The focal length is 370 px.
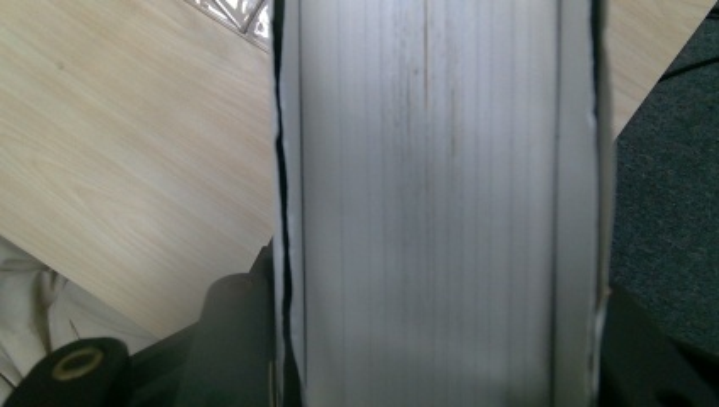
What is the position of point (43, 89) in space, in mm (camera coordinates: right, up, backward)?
(-256, 93, -297)

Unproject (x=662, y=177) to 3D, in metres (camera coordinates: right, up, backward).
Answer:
(0.821, 0.070, -0.990)

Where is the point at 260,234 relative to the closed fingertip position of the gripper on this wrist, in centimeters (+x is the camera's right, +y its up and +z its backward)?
(-8.9, -1.9, -18.6)

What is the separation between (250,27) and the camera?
0.282 m

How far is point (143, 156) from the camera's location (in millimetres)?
297

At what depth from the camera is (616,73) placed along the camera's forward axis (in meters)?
0.273

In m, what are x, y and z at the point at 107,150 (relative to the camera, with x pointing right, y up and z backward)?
(-0.205, 0.043, -0.299)

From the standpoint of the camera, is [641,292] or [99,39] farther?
[641,292]

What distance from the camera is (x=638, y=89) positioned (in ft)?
0.897

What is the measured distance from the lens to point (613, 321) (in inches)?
2.55

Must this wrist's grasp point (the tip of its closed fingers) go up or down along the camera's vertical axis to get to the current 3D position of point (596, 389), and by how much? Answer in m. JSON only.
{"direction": "down", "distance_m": 0.023}

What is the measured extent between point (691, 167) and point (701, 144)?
0.062 metres

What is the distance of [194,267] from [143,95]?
0.471 feet

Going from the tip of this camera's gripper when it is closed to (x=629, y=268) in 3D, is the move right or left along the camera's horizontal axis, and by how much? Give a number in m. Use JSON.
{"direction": "right", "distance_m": 0.746}

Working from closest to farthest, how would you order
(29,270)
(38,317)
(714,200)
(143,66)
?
(143,66)
(38,317)
(29,270)
(714,200)

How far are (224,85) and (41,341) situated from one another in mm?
330

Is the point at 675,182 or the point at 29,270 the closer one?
the point at 29,270

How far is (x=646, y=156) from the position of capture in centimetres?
98.8

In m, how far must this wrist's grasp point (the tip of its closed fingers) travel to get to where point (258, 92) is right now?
0.216

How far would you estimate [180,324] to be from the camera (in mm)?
309

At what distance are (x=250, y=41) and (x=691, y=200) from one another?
1217mm

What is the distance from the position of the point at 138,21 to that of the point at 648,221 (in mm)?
1220

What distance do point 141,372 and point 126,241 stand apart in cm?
28.9

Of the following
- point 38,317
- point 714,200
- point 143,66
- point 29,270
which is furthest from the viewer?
point 714,200

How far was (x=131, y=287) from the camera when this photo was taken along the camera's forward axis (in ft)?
1.013

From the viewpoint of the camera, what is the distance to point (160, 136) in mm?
295
